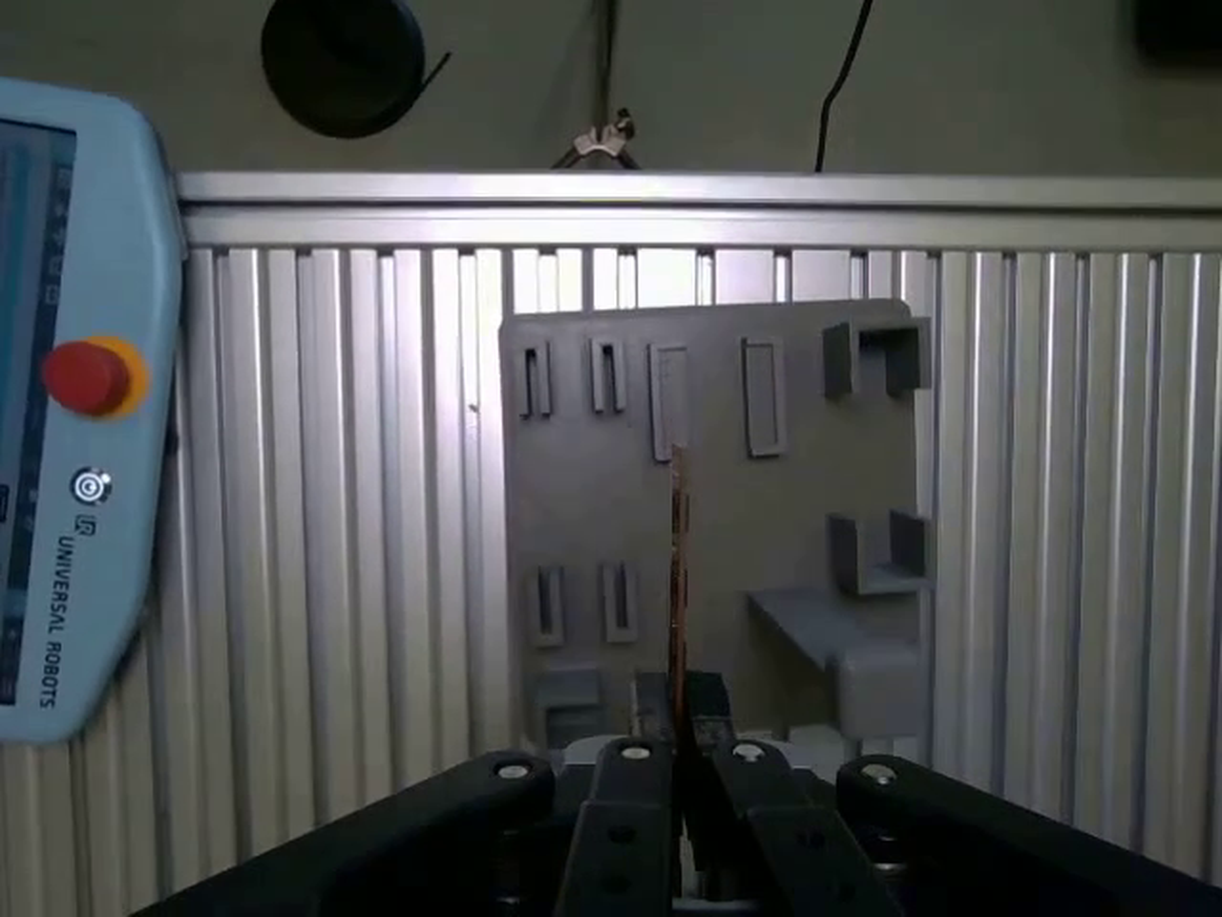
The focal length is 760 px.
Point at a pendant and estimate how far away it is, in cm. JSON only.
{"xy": [58, 537], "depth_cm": 33.3}
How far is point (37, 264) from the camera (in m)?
0.327
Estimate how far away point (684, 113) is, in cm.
115.0
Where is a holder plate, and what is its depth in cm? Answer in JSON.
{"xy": [575, 497], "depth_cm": 37.0}
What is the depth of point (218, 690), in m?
0.373
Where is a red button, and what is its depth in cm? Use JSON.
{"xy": [88, 375], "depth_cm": 31.2}
